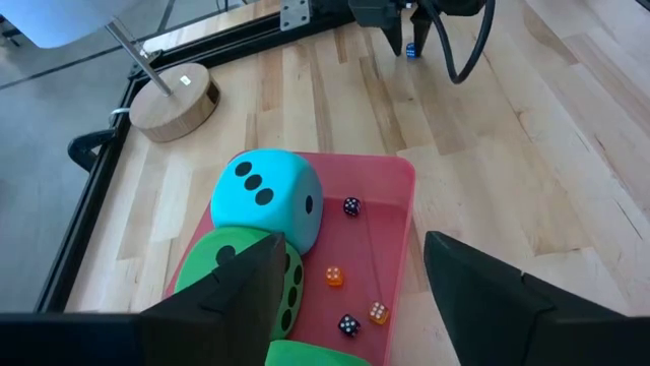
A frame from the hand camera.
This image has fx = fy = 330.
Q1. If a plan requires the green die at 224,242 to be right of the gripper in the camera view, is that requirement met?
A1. no

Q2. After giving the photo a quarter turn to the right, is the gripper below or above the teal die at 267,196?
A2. below

